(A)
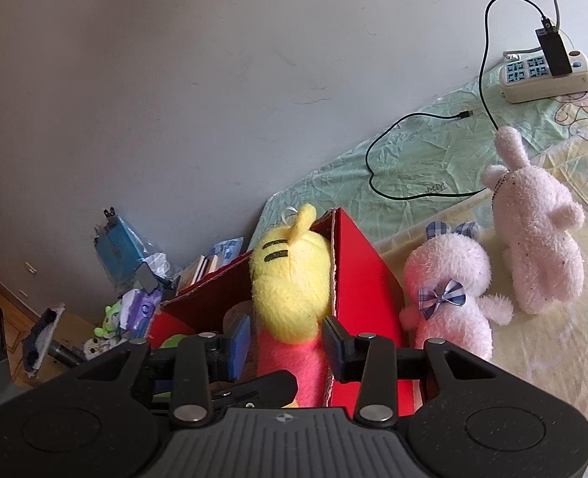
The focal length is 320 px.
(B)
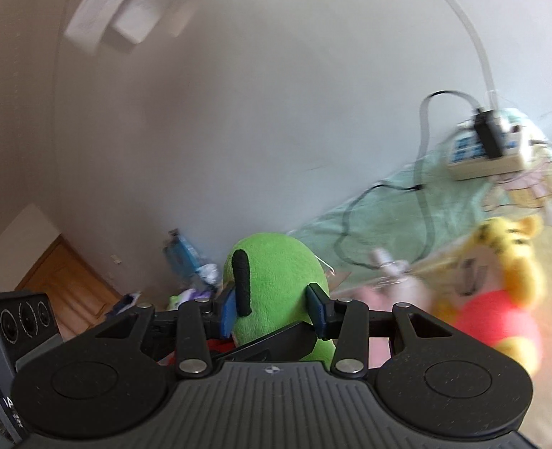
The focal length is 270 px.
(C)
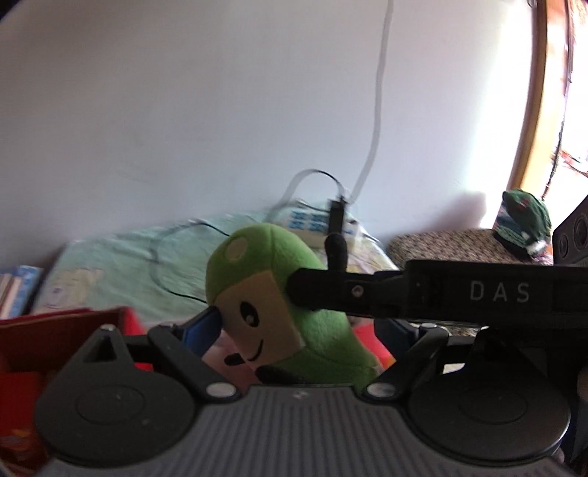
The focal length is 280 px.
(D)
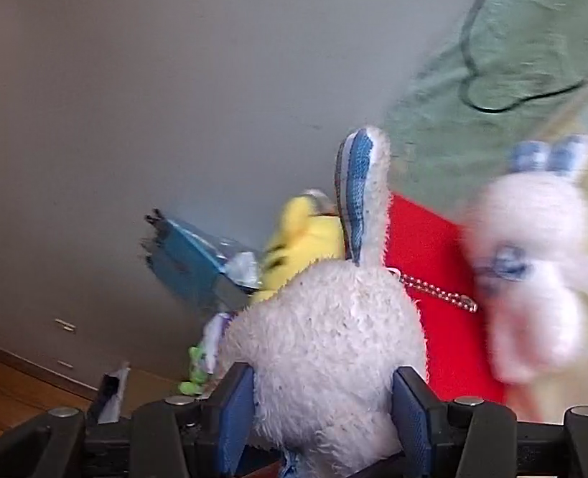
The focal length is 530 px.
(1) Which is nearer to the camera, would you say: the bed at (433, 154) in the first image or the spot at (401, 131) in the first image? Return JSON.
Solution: {"value": "bed at (433, 154) in the first image"}
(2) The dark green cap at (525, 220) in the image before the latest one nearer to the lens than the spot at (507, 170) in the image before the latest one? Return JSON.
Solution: {"value": true}
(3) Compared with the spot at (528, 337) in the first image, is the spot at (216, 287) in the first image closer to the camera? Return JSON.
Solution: {"value": false}
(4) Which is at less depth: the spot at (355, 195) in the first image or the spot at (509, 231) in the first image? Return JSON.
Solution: {"value": "spot at (509, 231) in the first image"}
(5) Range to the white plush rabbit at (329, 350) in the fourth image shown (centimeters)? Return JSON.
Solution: {"value_cm": 13.3}
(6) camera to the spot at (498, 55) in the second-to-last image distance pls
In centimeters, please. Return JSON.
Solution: {"value_cm": 61.0}
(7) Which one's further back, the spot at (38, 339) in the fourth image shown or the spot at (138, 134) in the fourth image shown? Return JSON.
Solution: {"value": "spot at (38, 339) in the fourth image shown"}
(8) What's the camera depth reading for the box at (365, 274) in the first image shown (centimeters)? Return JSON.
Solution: {"value_cm": 24.8}
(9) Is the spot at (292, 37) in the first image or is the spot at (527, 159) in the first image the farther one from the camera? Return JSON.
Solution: {"value": "spot at (292, 37) in the first image"}
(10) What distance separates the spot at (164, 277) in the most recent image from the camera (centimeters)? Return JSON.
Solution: {"value_cm": 131.2}
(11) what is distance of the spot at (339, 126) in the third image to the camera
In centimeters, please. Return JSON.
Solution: {"value_cm": 62.3}
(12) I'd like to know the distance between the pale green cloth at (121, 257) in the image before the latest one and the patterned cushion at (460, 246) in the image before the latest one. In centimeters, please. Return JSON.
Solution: {"value_cm": 96.9}
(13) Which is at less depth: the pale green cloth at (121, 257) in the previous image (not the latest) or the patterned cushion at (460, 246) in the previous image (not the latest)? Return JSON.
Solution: {"value": "pale green cloth"}
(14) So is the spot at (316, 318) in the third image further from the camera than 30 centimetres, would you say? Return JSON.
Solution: {"value": false}
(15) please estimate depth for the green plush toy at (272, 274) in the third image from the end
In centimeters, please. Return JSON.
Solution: {"value_cm": 14.1}
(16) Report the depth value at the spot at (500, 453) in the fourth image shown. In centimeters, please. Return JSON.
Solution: {"value_cm": 7.4}
